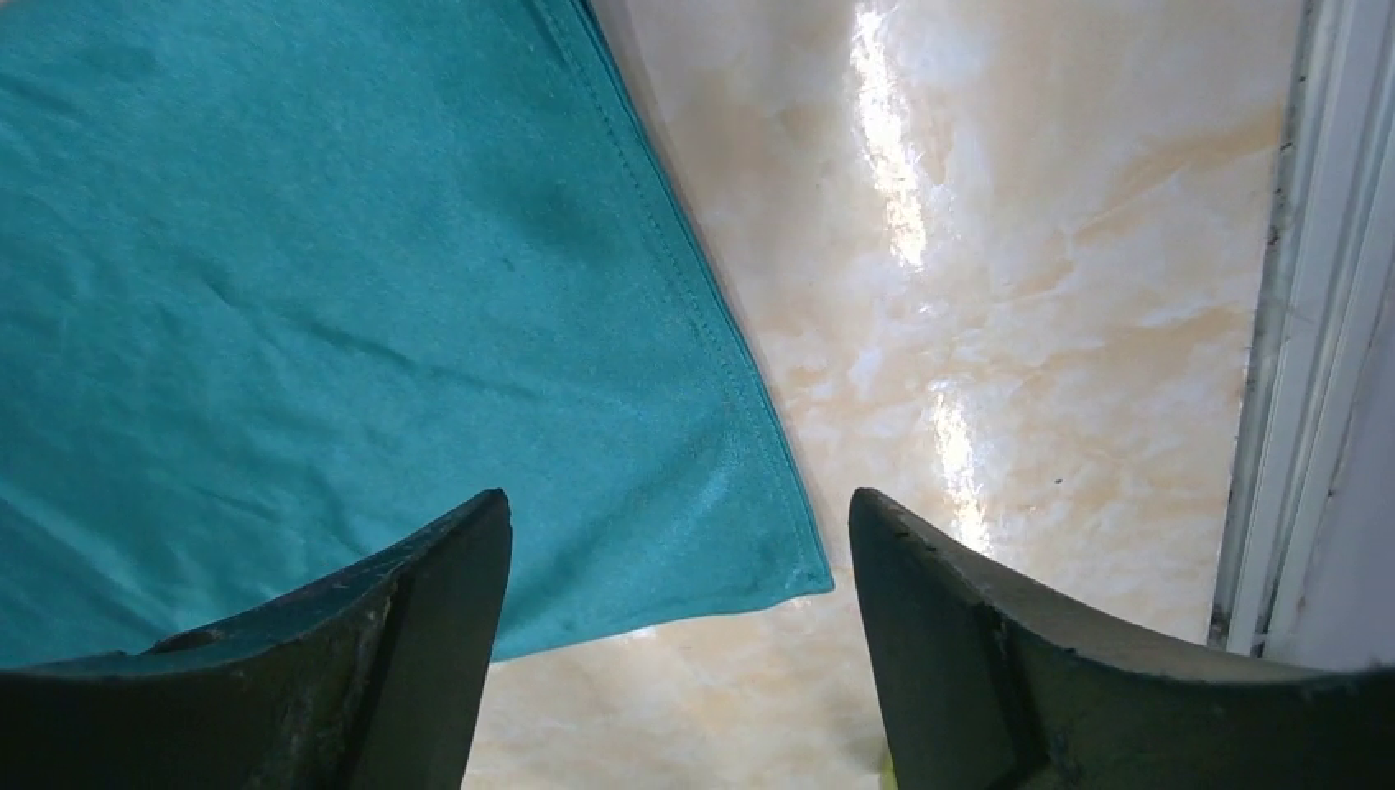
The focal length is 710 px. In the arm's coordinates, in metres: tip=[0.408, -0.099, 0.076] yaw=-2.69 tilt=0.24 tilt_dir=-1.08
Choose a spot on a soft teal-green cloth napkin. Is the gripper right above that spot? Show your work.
Soft teal-green cloth napkin: pixel (366, 311)
Going straight down, the gripper lands at: (684, 355)
Gap right in the image ≈ -0.084 m
Gap up in the image ≈ 0.013 m
Image right, in the arm's axes = (cos(yaw), sin(yaw)) = (cos(-2.69), sin(-2.69)) = (-0.900, -0.436)
Image up, in the arm's axes = (-sin(yaw), cos(yaw)) = (0.436, -0.900)
Move = gap right × image right + gap up × image up = -0.084 × (-0.900, -0.436) + 0.013 × (0.436, -0.900) = (0.081, 0.025) m
Goal = tip + move = (0.408, -0.099) + (0.081, 0.025) = (0.489, -0.074) m
Length of the move = √(0.081² + 0.025²) = 0.085 m
Lined up (within 0.02 m)? 0.085 ≥ 0.02, so no
